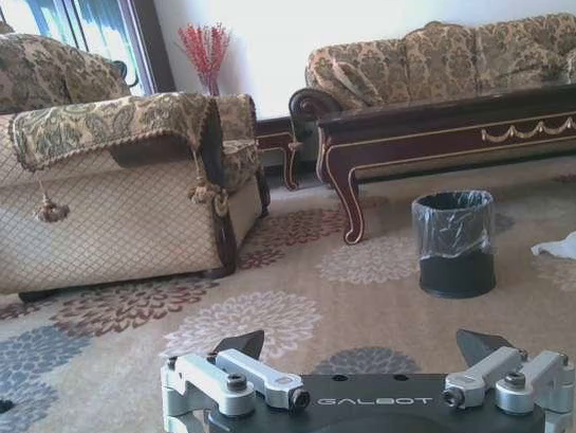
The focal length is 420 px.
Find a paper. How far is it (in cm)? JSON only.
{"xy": [574, 248], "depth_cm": 132.0}
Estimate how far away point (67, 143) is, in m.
1.253
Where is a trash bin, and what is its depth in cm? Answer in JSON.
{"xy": [451, 220], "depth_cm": 110.6}
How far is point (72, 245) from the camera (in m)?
1.503
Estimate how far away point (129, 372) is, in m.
1.055
